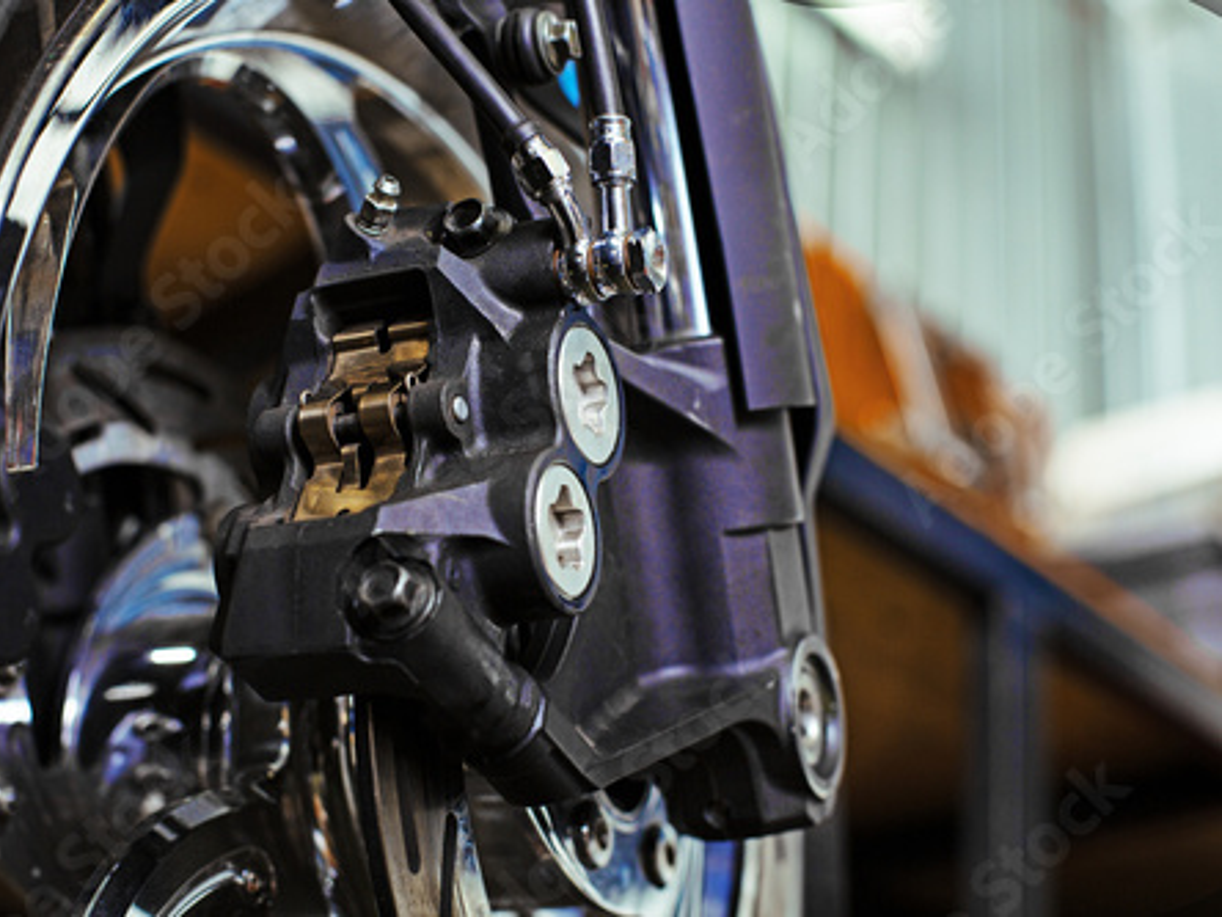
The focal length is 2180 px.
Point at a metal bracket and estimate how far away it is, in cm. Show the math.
Location: (361, 417)
Opposite edges: (328, 516), (394, 323)
Size in the image = √((394 − 328)² + (516 − 323)²) = 204 px
Real size ≈ 5.5 cm
Depth = focal length × real size ÷ size in the image = 2180 × 5.5 ÷ 204 = 58.8 cm
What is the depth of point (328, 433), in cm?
58.9
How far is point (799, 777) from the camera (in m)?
0.676
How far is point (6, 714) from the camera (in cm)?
74.1
